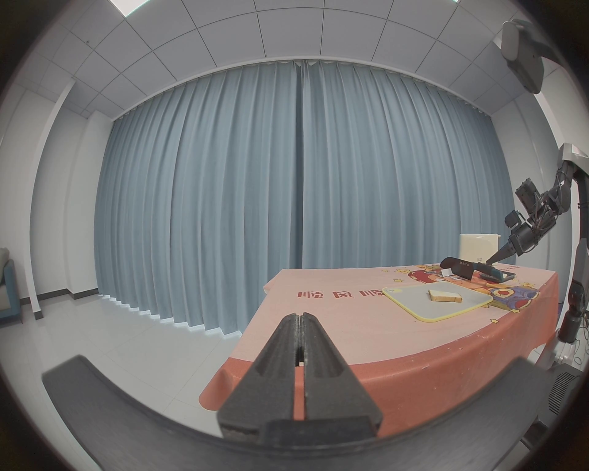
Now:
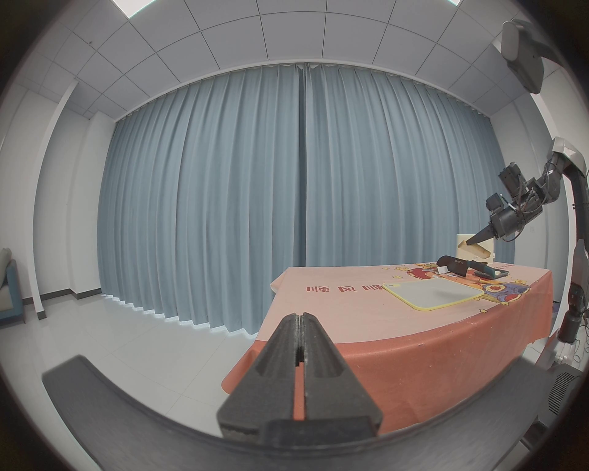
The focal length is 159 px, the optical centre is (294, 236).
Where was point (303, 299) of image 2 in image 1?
[293, 305]
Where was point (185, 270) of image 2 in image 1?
[180, 271]
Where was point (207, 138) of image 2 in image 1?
[203, 136]
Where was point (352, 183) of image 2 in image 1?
[350, 181]
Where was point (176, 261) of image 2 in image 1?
[170, 262]
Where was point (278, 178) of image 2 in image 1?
[274, 176]
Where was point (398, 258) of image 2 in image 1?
[398, 257]
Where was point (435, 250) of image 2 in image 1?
[437, 249]
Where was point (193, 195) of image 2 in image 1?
[188, 194]
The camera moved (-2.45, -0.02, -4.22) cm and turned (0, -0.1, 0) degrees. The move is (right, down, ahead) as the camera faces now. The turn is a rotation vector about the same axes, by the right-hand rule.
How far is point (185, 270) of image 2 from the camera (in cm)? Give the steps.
Match in image 1: (180, 271)
Lens distortion: too large to triangulate
Depth by eye ≈ 129.5 cm
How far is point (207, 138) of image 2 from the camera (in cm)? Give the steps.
Match in image 1: (203, 136)
Lens distortion: too large to triangulate
Depth by eye ≈ 128.6 cm
